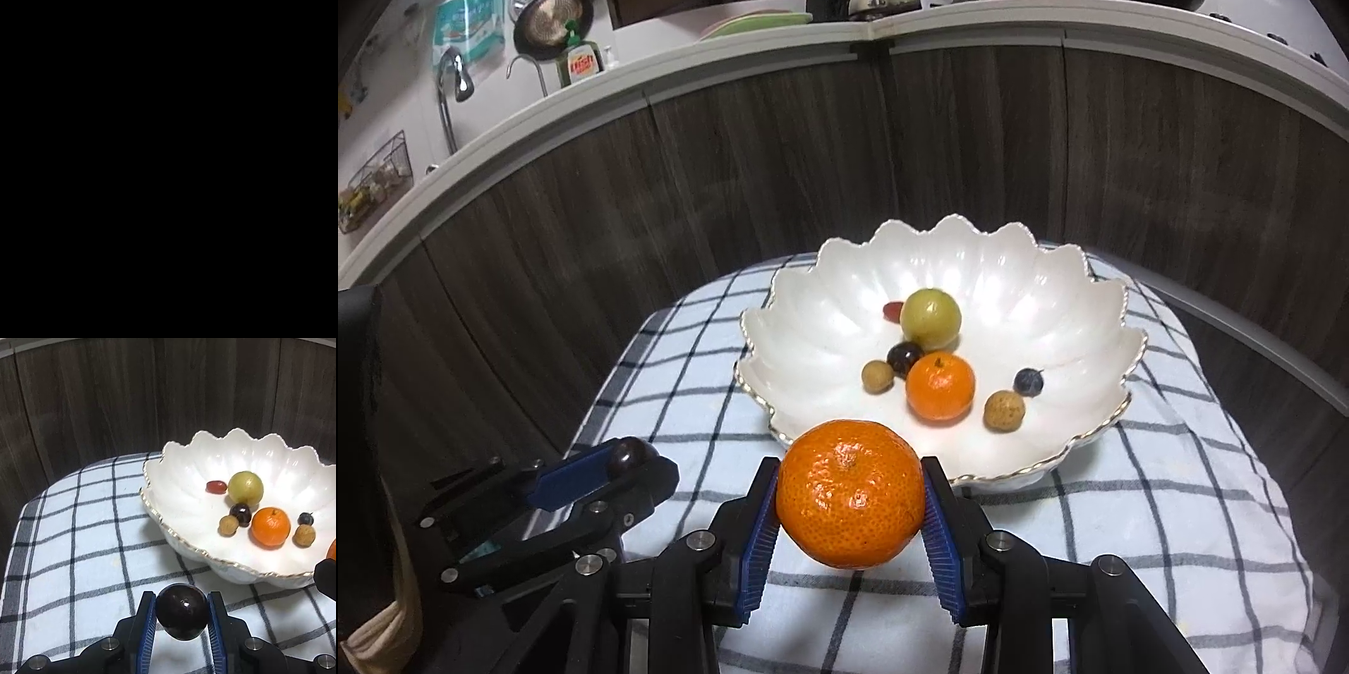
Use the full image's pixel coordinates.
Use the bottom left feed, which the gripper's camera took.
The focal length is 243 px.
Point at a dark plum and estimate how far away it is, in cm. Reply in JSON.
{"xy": [182, 610], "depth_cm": 10.4}
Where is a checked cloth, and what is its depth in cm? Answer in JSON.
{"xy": [74, 552], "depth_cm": 27.0}
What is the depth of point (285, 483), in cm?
34.7
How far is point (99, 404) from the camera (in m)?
0.53
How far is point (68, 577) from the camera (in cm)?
24.5
